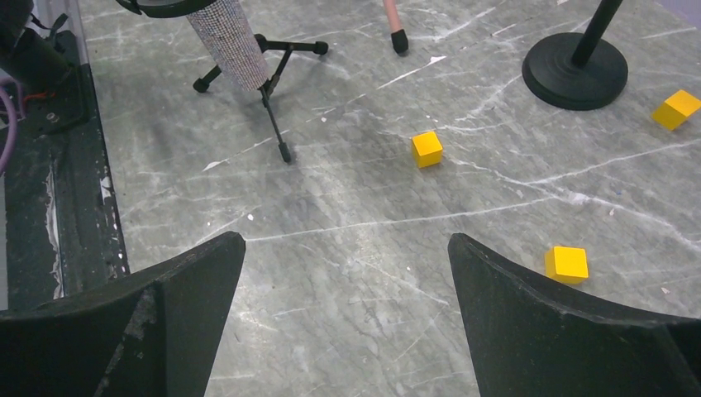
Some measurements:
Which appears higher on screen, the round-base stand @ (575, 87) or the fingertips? The round-base stand @ (575, 87).
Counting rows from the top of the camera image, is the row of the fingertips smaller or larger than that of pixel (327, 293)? Smaller.
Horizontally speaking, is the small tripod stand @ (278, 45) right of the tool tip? No.
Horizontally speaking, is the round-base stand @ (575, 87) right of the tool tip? Yes.
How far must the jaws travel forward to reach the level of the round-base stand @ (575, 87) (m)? 0.263 m forward.
